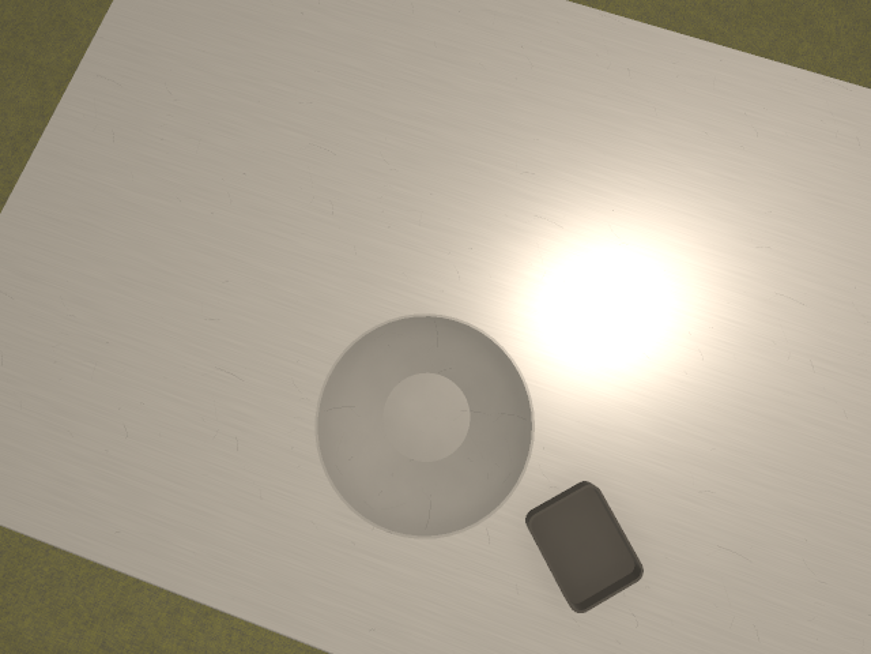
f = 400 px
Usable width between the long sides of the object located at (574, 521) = 5 centimetres
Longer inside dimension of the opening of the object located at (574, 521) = 6 centimetres
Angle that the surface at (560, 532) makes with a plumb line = 90 degrees
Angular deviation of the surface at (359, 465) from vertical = 40 degrees
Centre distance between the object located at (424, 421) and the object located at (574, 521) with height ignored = 13 centimetres
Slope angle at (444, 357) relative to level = 45 degrees
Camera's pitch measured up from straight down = 9 degrees
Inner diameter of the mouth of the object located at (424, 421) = 12 centimetres
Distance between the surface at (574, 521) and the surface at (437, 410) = 12 centimetres
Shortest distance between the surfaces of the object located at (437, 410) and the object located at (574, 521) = 4 centimetres
